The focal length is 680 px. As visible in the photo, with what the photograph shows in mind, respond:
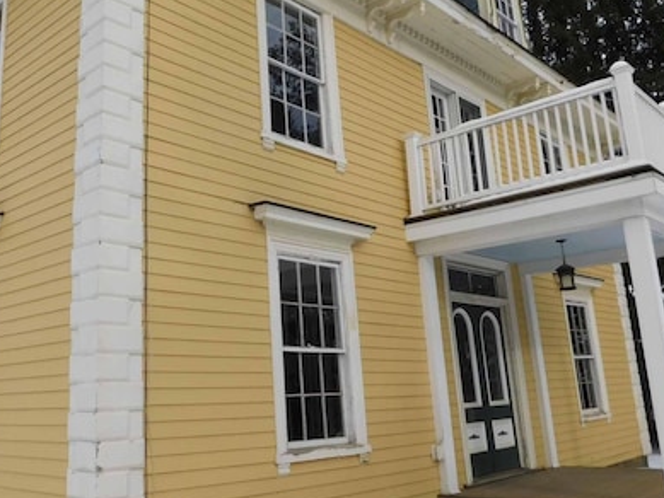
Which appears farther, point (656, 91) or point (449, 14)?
point (656, 91)

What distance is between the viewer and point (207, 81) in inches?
239

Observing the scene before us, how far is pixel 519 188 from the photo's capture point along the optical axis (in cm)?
736

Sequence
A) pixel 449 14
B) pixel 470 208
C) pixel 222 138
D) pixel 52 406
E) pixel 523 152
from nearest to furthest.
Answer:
1. pixel 52 406
2. pixel 222 138
3. pixel 470 208
4. pixel 449 14
5. pixel 523 152

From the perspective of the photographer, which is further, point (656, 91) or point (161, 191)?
point (656, 91)

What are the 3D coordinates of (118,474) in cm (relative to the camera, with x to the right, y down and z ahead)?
(-147, 155, 461)

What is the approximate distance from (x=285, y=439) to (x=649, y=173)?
400 cm

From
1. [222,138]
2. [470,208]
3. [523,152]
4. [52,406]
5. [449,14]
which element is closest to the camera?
[52,406]

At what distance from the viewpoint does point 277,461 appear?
19.2 feet

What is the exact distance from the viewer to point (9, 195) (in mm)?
5957

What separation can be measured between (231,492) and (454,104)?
6641mm

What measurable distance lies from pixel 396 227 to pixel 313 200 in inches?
58.5

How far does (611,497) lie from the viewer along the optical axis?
277 inches

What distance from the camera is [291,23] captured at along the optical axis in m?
7.40

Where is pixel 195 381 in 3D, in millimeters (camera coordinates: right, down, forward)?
(-1078, 1041, 5322)

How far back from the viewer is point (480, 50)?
1000 cm

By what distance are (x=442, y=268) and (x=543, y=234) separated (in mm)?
1647

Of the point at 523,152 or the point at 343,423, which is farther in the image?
the point at 523,152

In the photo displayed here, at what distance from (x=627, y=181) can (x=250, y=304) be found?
3.60 m

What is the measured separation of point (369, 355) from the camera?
712 cm

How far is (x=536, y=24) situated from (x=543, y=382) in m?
18.6

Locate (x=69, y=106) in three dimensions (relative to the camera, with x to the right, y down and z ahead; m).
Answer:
(-2.20, -1.20, 5.47)

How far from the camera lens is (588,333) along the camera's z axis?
11731 millimetres
